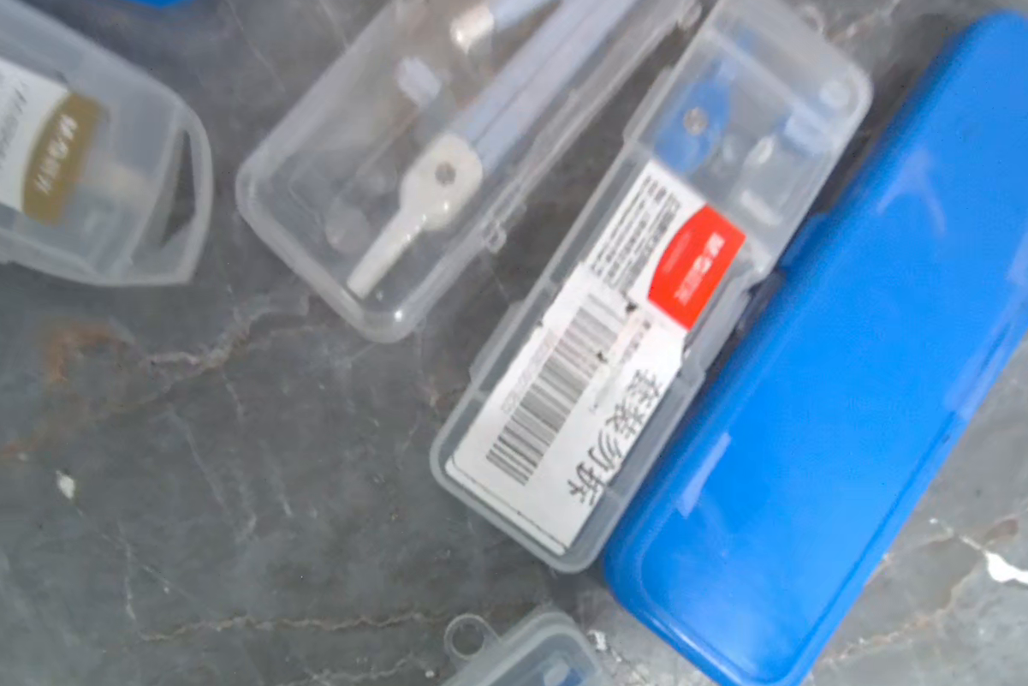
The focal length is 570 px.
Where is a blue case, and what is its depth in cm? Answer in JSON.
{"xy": [794, 472], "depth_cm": 12.5}
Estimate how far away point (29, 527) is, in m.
0.12
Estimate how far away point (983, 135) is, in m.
0.13
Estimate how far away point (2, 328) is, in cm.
12.6
